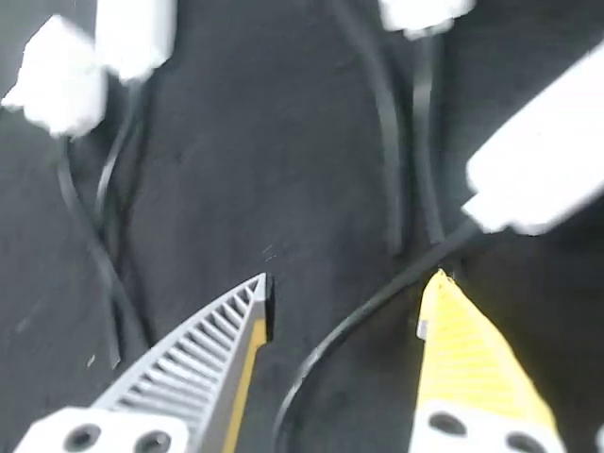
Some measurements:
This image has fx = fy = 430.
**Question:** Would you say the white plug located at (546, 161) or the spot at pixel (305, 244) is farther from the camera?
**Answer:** It's the spot at pixel (305, 244).

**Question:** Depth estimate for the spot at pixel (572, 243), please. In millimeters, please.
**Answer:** Somewhere near 131 mm.

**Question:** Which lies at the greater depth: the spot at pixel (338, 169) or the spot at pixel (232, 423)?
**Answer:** The spot at pixel (338, 169) is the farther one.

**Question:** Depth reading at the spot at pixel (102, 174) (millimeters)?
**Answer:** Looks like 207 mm.

